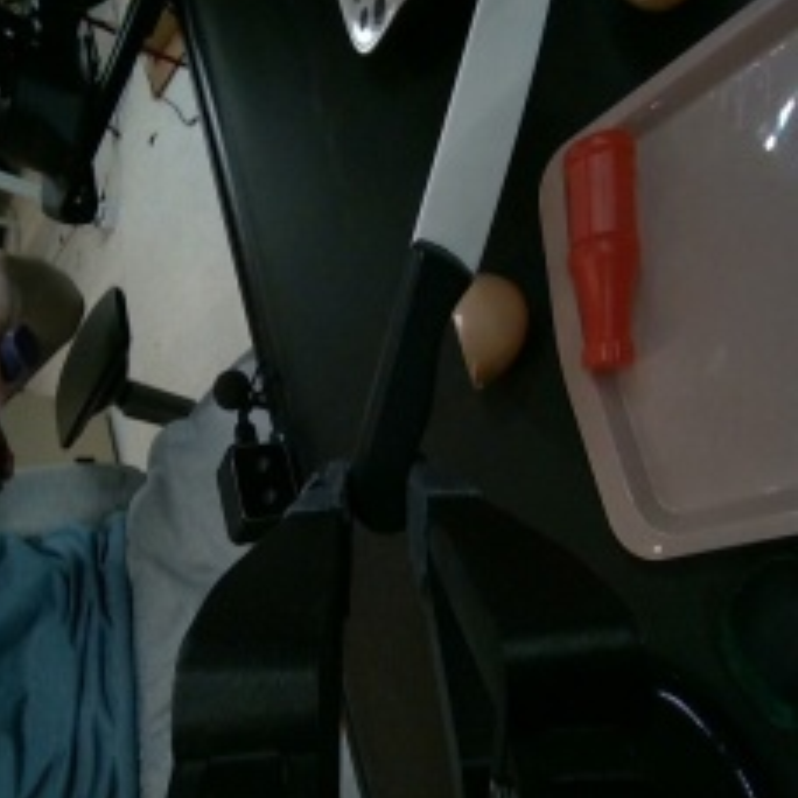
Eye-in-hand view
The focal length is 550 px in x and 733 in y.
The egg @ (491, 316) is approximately 29 millimeters in width.
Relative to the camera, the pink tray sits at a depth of 207 millimeters.
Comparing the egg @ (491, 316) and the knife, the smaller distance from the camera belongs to the knife.
